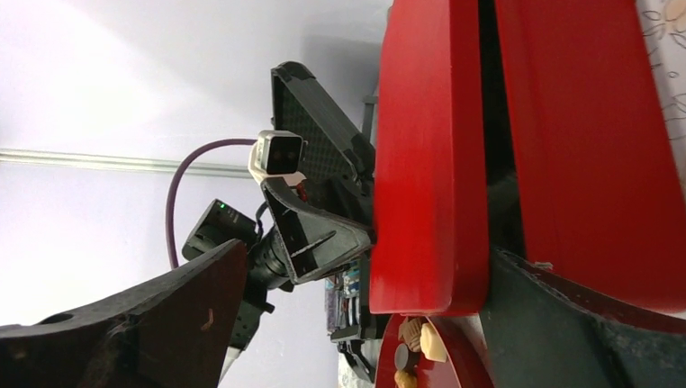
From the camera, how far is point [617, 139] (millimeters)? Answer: 138 millimeters, roughly.
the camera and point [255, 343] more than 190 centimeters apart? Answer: no
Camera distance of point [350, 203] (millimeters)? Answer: I'd estimate 403 millimeters.
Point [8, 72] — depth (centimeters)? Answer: It's roughly 71.8 centimeters from the lens.
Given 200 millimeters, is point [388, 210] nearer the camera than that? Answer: no
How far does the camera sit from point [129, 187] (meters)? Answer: About 1.082 meters from the camera.
